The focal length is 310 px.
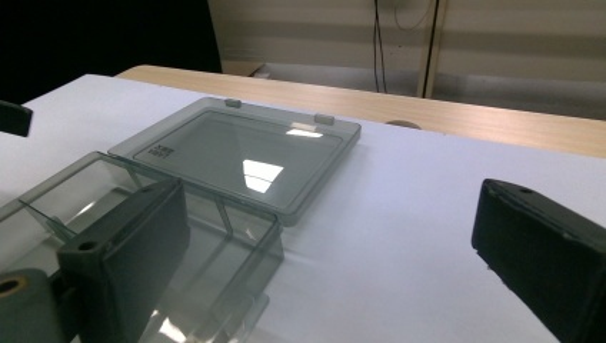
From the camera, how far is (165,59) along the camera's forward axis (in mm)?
1088

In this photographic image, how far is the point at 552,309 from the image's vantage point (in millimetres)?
67

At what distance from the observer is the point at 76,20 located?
82.2 cm

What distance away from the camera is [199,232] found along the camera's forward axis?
0.782 ft

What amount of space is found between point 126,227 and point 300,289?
0.148 meters

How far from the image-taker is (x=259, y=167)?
291mm

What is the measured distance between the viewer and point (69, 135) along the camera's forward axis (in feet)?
1.258

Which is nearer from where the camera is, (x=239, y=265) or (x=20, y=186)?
(x=239, y=265)

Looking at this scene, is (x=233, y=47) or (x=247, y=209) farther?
(x=233, y=47)

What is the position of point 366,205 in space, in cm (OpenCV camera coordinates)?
(5.0, 2.7, 24.2)

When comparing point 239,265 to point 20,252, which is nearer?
point 239,265

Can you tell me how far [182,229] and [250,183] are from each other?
0.188 meters

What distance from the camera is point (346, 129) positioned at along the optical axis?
1.044 feet

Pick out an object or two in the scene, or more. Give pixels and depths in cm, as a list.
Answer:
- lid (243, 150): 31.4 cm
- tray (86, 186): 26.9 cm

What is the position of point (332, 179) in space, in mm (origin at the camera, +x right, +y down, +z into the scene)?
(26, 7, 269)

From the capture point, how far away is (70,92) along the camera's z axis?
1.604 feet

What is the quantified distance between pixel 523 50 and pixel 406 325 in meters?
1.410

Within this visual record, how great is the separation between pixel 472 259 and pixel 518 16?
1.317 m
